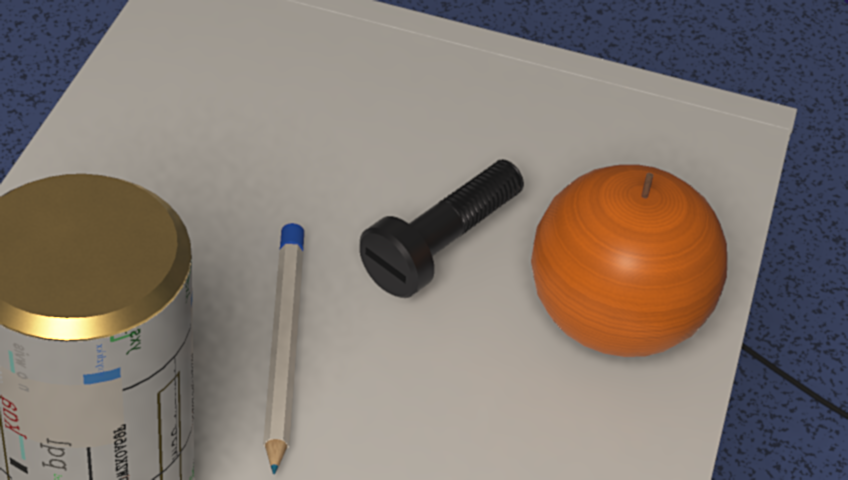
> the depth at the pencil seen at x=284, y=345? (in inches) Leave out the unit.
25.1
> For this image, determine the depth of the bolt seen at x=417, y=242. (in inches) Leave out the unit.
25.6
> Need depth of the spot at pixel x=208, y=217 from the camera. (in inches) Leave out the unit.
27.2
